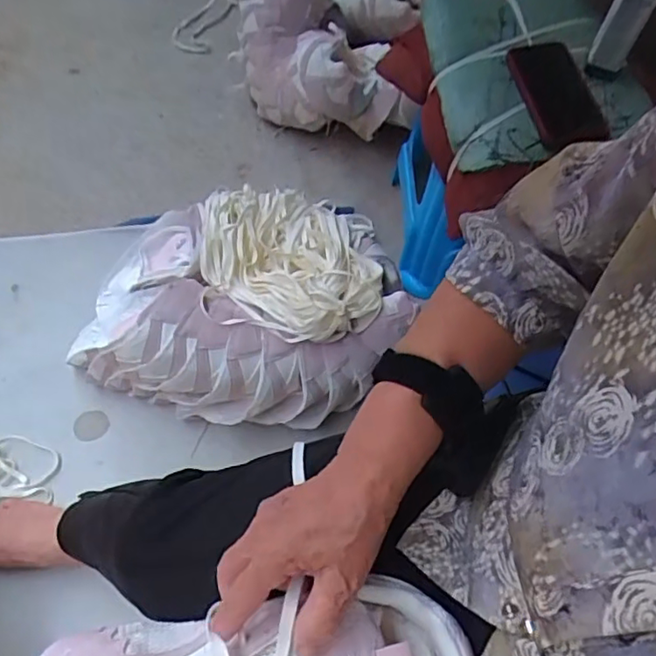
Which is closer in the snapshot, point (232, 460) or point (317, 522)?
point (317, 522)

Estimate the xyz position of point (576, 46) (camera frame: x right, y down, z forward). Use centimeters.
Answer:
(33.2, -37.5, 78.2)

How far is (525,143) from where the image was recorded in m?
0.723

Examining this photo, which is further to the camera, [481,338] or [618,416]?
[481,338]

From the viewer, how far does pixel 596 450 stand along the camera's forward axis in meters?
0.261

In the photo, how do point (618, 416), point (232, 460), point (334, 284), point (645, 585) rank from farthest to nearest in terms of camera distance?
point (232, 460) → point (334, 284) → point (618, 416) → point (645, 585)

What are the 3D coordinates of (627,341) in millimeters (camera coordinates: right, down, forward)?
(138, 6, 269)

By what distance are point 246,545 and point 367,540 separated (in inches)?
2.98

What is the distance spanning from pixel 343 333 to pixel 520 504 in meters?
0.449

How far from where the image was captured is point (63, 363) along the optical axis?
875mm

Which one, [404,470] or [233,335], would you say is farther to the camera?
[233,335]

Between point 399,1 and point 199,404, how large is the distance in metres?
0.914

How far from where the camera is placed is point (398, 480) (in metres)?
0.347

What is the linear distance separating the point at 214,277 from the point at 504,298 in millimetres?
526

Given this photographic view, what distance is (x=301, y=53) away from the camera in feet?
3.531

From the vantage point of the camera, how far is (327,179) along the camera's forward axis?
1.165 m

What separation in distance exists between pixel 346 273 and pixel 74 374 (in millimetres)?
440

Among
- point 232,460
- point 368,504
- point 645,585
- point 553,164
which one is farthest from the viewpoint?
point 232,460

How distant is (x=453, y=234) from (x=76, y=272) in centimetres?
63.6

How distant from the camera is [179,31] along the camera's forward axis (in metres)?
1.460

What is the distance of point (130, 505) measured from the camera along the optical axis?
47.3cm

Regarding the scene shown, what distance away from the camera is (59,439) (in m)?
0.834

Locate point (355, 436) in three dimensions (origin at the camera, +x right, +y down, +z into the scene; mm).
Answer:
(17, 67, 362)
